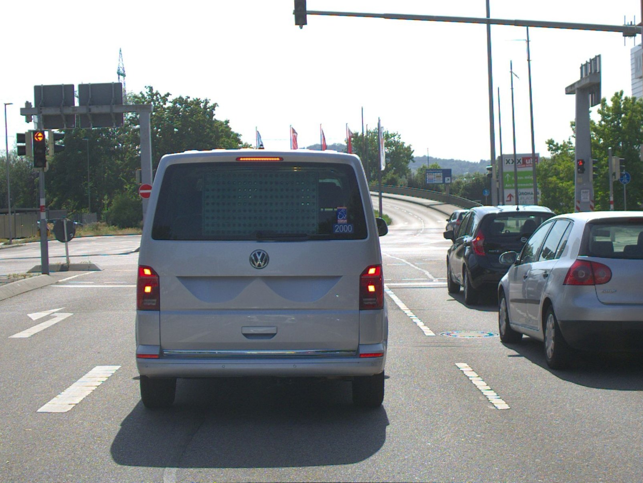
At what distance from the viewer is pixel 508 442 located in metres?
9.00

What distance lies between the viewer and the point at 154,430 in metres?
9.57

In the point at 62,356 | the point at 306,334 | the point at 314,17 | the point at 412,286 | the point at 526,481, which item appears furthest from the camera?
the point at 314,17

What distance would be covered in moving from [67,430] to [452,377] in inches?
160

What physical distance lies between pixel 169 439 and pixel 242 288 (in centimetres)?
124

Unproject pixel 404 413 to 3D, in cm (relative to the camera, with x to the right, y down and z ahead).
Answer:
(62, 127, 1026)

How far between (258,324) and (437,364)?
3.95m

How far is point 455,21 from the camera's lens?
100ft

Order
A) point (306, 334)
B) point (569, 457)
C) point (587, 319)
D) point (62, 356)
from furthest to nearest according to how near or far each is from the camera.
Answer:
point (62, 356), point (587, 319), point (306, 334), point (569, 457)

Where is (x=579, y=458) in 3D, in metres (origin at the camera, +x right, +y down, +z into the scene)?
(1.59, 1.33, 8.50)

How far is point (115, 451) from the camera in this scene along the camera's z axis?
876 cm

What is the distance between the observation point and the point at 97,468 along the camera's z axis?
813 centimetres

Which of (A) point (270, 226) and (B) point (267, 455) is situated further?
(A) point (270, 226)

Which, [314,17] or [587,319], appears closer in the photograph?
[587,319]

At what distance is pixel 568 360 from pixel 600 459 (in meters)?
4.28

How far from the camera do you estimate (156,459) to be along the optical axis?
27.8 ft

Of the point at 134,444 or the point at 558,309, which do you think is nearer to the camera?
the point at 134,444

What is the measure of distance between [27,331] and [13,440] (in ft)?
26.4

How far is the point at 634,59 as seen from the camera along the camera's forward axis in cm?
3066

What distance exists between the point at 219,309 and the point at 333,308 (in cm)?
81

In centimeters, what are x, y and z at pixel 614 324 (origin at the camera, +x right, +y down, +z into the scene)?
(262, 74, 1231)

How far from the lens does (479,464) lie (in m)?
8.24

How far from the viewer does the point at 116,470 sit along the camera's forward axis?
8183 millimetres
